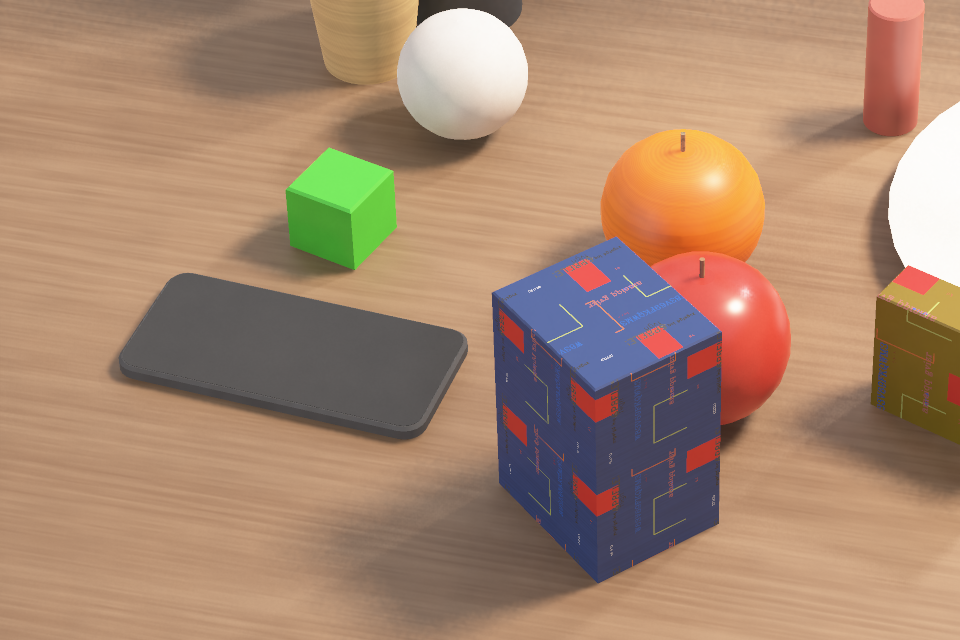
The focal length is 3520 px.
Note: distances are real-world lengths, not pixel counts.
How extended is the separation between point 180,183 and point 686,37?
0.935 ft

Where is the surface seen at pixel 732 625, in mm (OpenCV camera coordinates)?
(110, 133, 1538)

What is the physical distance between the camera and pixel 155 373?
166.5 cm

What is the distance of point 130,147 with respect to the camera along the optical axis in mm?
1810

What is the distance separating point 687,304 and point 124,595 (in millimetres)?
282

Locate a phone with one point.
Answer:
[295,355]

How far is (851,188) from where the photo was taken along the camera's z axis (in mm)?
1766

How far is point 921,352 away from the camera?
1.60 meters

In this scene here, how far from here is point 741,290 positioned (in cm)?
159.6

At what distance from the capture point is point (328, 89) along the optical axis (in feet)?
6.04

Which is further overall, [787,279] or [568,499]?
[787,279]

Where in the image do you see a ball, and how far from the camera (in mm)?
(462,74), 1759 mm

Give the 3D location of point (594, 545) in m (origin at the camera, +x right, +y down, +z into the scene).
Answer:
(0.050, 0.099, 1.546)

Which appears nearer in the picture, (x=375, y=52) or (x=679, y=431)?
(x=679, y=431)

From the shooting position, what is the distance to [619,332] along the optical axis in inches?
59.51

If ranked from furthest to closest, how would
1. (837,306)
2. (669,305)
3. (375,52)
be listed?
1. (375,52)
2. (837,306)
3. (669,305)

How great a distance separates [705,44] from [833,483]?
1.118ft

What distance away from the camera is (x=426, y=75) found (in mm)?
1764

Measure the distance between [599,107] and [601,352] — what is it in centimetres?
34.4
